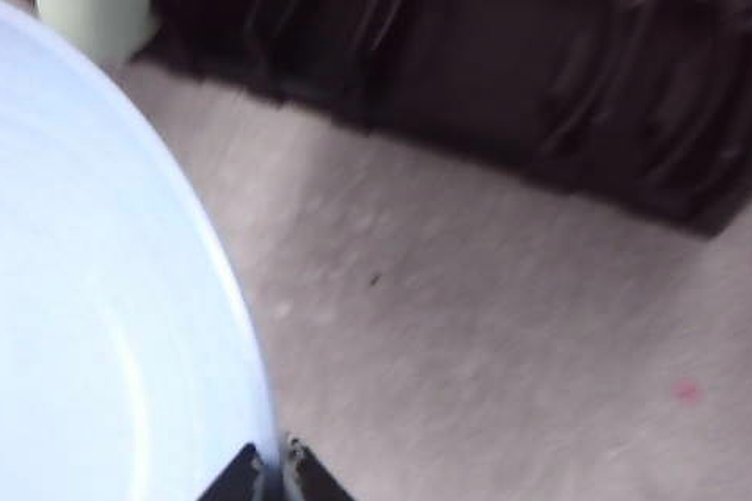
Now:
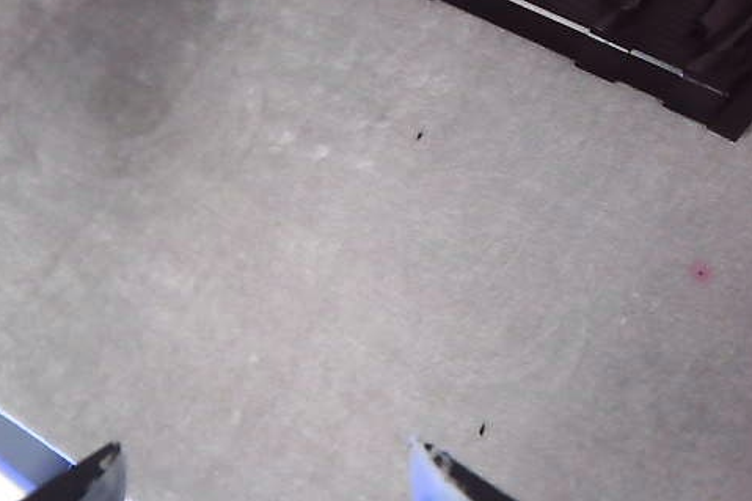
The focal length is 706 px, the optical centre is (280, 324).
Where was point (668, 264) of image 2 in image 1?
[648, 387]
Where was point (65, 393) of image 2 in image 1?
out of view
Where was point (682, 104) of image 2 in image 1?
[636, 210]
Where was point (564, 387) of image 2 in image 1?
out of view
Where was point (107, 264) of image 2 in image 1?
hidden
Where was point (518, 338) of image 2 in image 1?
[507, 485]
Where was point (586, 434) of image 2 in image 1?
out of view
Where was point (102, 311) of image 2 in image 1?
hidden
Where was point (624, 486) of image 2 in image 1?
out of view
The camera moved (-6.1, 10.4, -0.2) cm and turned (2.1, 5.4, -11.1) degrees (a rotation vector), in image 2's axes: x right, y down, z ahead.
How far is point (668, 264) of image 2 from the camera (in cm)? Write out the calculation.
Same point in image 1: (648, 387)
Lens distortion: small
Without the rotation = (648, 387) rotated by (-2.1, -5.4, 11.1) degrees = (549, 471)
Disparity in y = 471 − 264 = 207 px
Pixels from centre = 471 − 324 = 147 px
Depth = (focal length × move down − pixels from centre × move ahead) ÷ disparity = (706 × 10.4 − 147 × (-0.2)) ÷ 207 = (7342.4 − (-29.4)) ÷ 207 = 7371.8 ÷ 207 = 35.6 cm
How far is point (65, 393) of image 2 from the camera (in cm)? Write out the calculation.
Same point in image 1: out of view, so can't triangulate
Depth by eye ≈ 39.7 cm
